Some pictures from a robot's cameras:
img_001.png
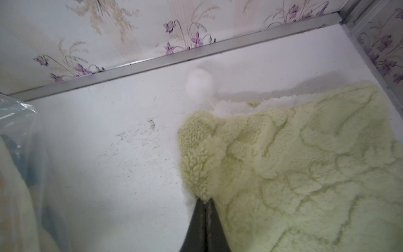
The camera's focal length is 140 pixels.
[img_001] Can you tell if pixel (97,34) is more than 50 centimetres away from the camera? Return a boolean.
false
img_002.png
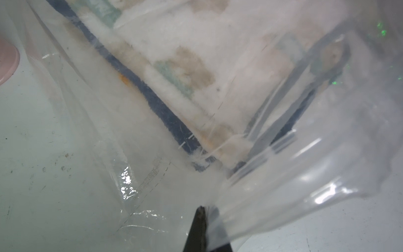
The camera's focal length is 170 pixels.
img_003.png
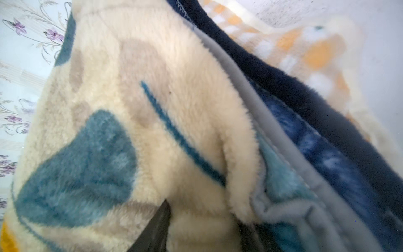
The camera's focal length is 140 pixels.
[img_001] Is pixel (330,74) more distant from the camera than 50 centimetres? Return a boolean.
false
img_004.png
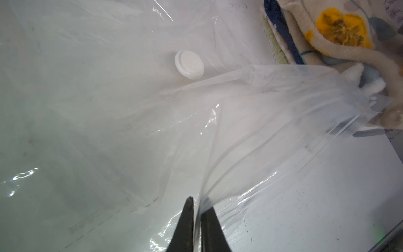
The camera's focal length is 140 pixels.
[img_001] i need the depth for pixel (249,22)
approx. 27.5 centimetres
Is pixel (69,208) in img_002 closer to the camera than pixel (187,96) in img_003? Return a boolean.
false
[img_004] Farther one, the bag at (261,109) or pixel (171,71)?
the bag at (261,109)
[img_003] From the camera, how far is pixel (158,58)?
approx. 7.9 centimetres
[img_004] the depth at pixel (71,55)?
approx. 21.6 centimetres
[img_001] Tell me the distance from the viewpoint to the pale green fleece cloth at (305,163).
approx. 14.9 centimetres
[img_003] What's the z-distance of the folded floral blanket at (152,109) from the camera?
approx. 8.5 centimetres
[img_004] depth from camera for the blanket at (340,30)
approx. 28.6 centimetres
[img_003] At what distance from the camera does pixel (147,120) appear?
approx. 8.7 centimetres
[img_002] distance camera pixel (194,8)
approx. 13.7 centimetres
